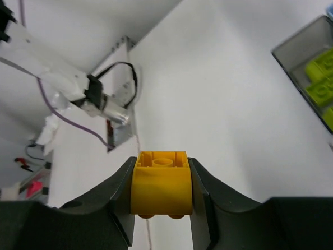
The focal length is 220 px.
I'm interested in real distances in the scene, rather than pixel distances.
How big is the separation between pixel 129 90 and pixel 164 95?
15.2 centimetres

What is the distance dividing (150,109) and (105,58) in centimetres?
45.5

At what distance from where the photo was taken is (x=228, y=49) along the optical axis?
1.595 feet

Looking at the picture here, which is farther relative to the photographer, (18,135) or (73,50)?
(18,135)

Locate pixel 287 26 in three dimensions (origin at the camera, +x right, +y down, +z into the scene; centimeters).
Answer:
(22.4, -18.2, 41.0)

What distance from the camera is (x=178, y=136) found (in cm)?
50.5

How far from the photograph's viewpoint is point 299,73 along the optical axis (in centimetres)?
36.8

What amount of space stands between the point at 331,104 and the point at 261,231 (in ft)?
1.165

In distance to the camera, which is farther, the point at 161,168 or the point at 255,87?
the point at 255,87

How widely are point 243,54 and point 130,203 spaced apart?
1.420ft

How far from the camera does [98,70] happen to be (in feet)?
2.897

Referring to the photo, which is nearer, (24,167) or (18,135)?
(18,135)

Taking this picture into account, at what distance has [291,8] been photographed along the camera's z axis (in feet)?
1.368

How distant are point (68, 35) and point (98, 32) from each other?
110mm

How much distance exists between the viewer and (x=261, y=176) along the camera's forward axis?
13.98 inches

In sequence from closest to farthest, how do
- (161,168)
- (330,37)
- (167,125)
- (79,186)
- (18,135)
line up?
1. (161,168)
2. (330,37)
3. (167,125)
4. (79,186)
5. (18,135)

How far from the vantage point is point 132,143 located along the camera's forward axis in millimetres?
601

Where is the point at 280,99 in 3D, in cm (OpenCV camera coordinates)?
(19.4, -4.2, 37.5)

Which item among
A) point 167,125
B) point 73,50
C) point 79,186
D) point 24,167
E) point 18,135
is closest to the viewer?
point 167,125

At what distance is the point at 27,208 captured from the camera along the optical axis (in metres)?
0.034

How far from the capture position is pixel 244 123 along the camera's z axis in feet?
1.331

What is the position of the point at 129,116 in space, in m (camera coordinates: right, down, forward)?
(-0.106, -0.025, 0.639)

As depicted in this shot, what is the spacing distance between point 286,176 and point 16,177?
1963mm
